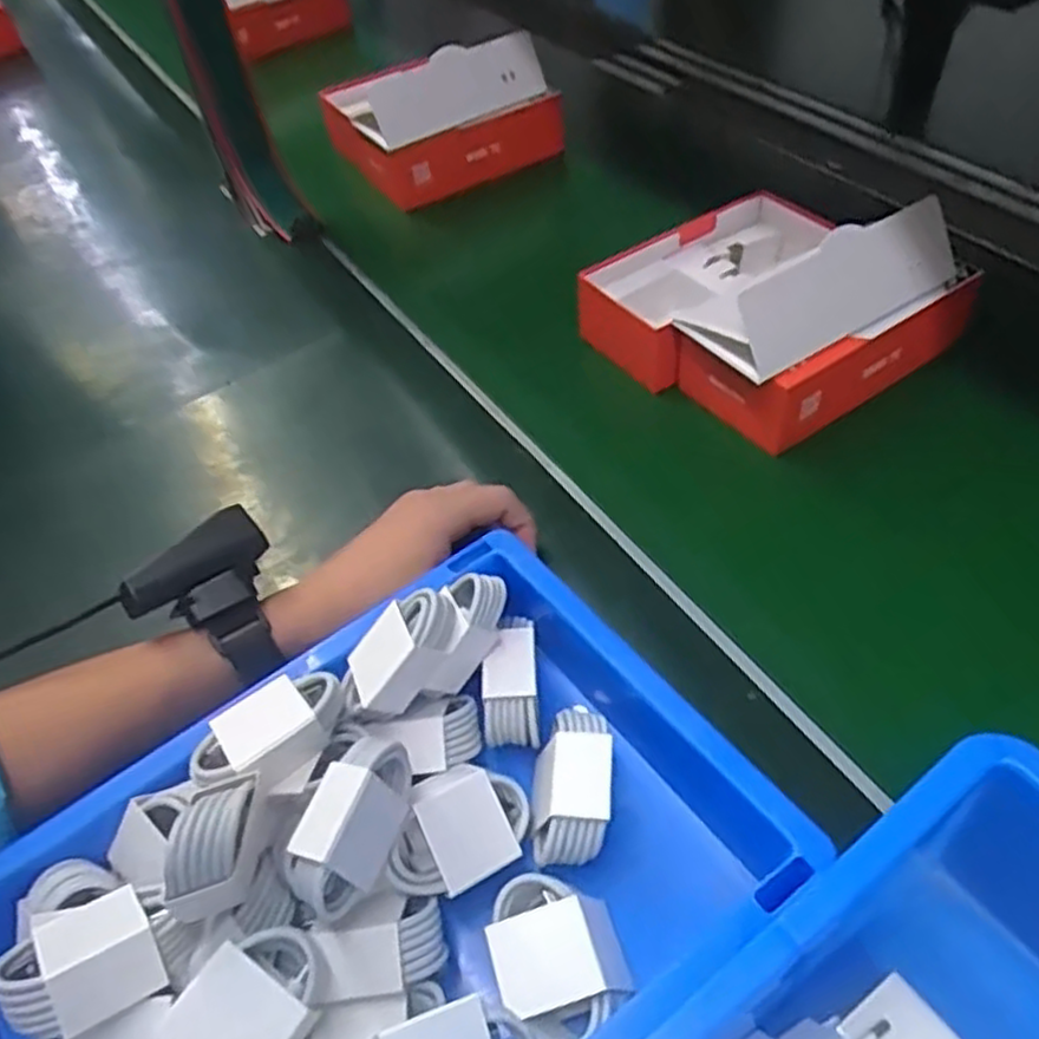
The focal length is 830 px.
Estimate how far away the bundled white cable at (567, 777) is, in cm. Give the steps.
Edges: (573, 706), (573, 866)
Real size ≈ 6.8 cm
Size in the image = 866 - 706 = 160 px
Distance = focal length · real size / size in the image = 830 · 6.8 / 160 = 35.3 cm
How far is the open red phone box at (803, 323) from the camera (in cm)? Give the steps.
Edges: (610, 361), (938, 199)
Real size ≈ 25.0 cm
Size in the image = √((938 - 610)² + (361 - 199)²) = 366 px
Distance = focal length · real size / size in the image = 830 · 25.0 / 366 = 56.7 cm
